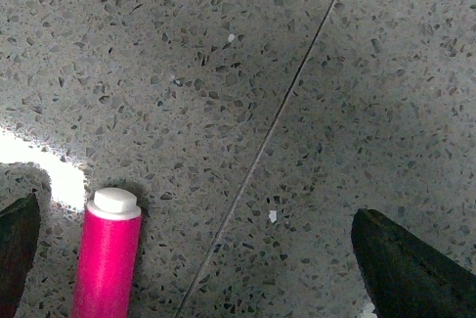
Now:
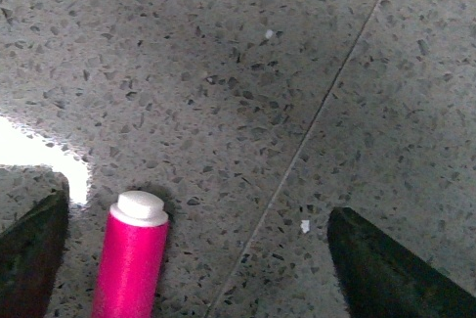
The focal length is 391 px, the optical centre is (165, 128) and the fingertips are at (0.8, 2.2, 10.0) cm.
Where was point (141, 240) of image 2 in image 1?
[117, 233]
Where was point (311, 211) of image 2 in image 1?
[277, 202]
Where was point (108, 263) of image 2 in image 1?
[86, 257]
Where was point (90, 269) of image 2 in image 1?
[71, 263]
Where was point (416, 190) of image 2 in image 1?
[376, 179]
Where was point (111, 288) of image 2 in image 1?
[90, 280]
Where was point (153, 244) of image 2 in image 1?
[128, 237]
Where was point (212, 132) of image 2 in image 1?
[181, 131]
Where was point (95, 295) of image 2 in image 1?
[76, 287]
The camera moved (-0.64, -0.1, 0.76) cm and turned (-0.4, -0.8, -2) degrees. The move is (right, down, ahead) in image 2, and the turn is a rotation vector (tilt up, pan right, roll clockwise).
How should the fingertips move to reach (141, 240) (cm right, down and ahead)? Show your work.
In image 1: (117, 233)
Lens distortion: small
Corrected for the turn = (117, 233) rotated by (0.4, 0.8, 2) degrees = (119, 228)
Shift in x = 119 - 141 = -22 px
Pixels from centre = 119 - 165 = -46 px
Depth = (focal length · move right - pixels from centre · move ahead) / shift = (391 · (-0.64) - (-46) · 0.76) / (-22) = (-250.24 - (-34.96)) / (-22) = -215.28 / (-22) = 9.8 cm
Right of the camera = (x - centre x) · depth / focal length = (141 - 165) · 9.8 / 391 = -0.6 cm
Down from the camera = (y - centre y) · depth / focal length = (240 - 128) · 9.8 / 391 = 2.8 cm
Offset = (right, down, depth) - fingertips = (-0.6, 2.8, 9.8) - (0.8, 2.2, 10.0) = (-1.4, 0.6, -0.2) cm
Between the fingers? yes
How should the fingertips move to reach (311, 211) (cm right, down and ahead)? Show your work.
In image 1: (277, 202)
Lens distortion: small
Corrected for the turn = (277, 202) rotated by (0.4, 0.8, 2) degrees = (280, 203)
Shift in x = 280 - 311 = -31 px
Pixels from centre = 280 - 165 = 115 px
Depth = (focal length · move right - pixels from centre · move ahead) / shift = (391 · (-0.64) - 115 · 0.76) / (-31) = (-250.24 - 87.4) / (-31) = -337.64 / (-31) = 10.9 cm
Right of the camera = (x - centre x) · depth / focal length = (311 - 165) · 10.9 / 391 = 4.1 cm
Down from the camera = (y - centre y) · depth / focal length = (211 - 128) · 10.9 / 391 = 2.3 cm
Offset = (right, down, depth) - fingertips = (4.1, 2.3, 10.9) - (0.8, 2.2, 10.0) = (3.3, 0.1, 0.9) cm
Between the fingers? maybe
